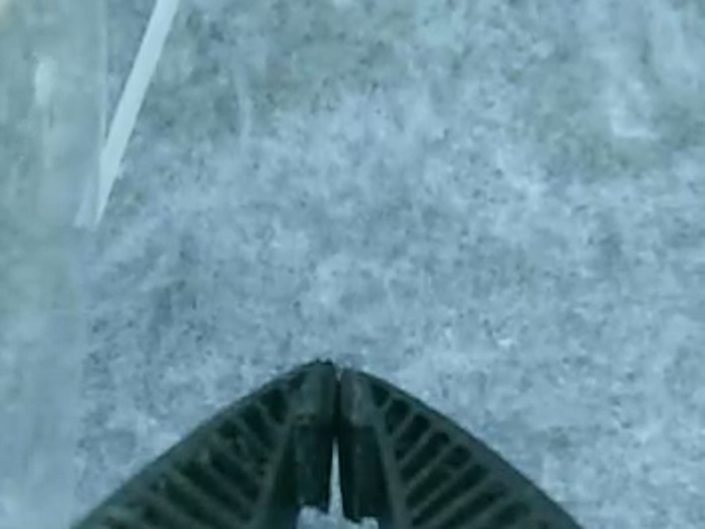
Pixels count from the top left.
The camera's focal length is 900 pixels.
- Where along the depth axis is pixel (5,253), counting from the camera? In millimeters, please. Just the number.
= 140
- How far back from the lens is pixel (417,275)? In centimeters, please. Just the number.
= 13.5
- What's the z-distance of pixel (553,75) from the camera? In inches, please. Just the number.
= 5.3
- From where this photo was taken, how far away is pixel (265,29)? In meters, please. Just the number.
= 0.141
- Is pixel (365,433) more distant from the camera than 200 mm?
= no
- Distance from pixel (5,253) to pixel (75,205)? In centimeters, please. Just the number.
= 1.2
